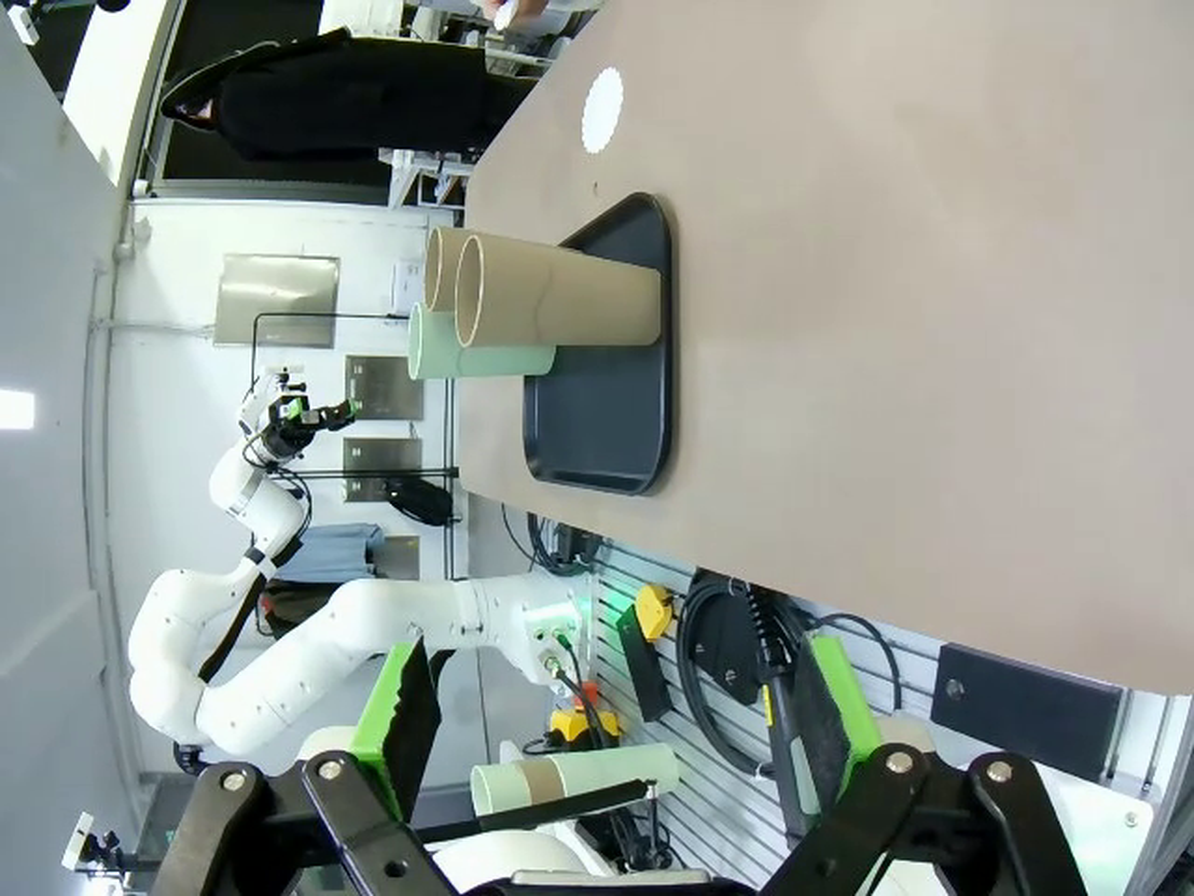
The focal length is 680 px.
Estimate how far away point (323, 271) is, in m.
4.063
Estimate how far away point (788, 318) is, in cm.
40.8
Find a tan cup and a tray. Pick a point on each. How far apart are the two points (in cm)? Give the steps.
Tan cup: pixel (525, 294), depth ~ 47.7 cm
Tray: pixel (599, 411), depth ~ 65.9 cm
Difference across the image ~ 8.8 cm
Depth difference = 65.9 - 47.7 = 18.2 cm
Straight-line distance = sqrt(difference across the image**2 + depth difference**2) = sqrt(8.8**2 + 18.2**2) = 20.2 cm
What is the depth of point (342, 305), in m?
4.124
